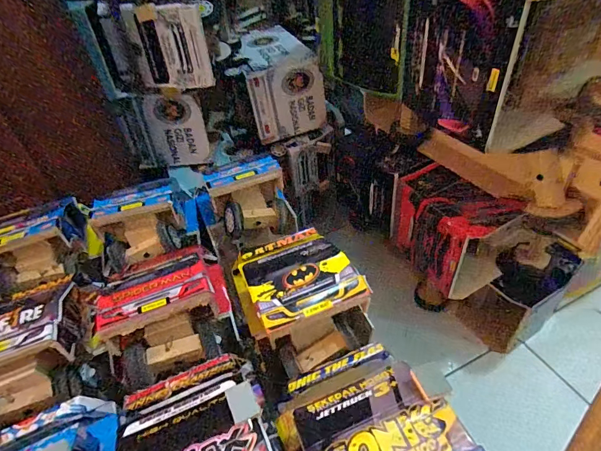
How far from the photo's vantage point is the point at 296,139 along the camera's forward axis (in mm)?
699

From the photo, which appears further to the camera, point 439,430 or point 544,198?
point 544,198

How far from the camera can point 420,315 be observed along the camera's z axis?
26.83 inches

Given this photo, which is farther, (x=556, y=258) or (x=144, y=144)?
(x=144, y=144)

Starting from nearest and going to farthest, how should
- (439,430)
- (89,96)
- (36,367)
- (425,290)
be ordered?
(439,430), (36,367), (89,96), (425,290)

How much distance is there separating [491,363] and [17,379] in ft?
2.062

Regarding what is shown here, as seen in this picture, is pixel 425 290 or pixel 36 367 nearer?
pixel 36 367

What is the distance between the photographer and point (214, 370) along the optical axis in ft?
1.112

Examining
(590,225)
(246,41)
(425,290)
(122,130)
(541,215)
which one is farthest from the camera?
(246,41)

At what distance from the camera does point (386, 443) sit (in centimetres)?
24.1

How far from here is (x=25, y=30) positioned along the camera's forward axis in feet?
1.402

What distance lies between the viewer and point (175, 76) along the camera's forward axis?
1.778 feet

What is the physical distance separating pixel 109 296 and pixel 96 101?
0.342 meters

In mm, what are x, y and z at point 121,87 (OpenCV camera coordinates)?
(-278, -214, 578)

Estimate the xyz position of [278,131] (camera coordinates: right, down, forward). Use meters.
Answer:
(-0.041, -0.174, 0.689)

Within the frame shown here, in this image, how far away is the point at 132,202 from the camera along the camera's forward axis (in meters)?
0.453

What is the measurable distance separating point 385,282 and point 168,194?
0.435m

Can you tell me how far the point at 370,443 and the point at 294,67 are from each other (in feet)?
1.883

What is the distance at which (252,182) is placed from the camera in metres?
0.481

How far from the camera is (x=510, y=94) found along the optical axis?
44.7 centimetres

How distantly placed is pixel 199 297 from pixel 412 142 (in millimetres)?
447

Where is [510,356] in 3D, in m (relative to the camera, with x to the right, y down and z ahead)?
(0.344, 0.215, 0.609)

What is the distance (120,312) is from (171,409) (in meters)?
0.097
